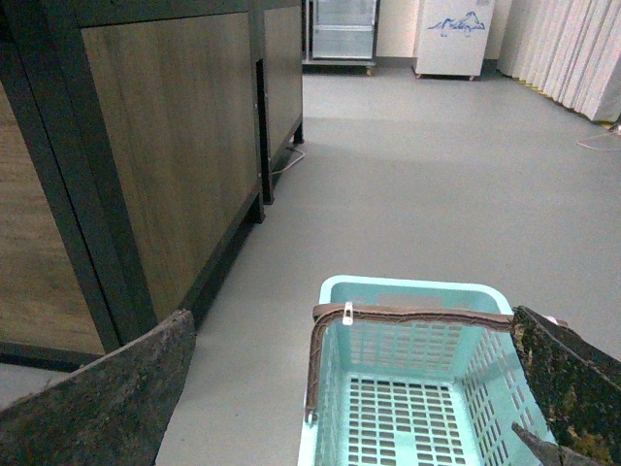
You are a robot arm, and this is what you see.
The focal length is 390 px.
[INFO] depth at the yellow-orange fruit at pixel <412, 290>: not found
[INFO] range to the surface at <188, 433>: 0.62 m
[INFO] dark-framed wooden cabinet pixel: <166, 146>
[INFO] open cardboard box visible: no
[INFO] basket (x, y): <408, 389>
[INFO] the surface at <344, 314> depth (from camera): 0.43 m
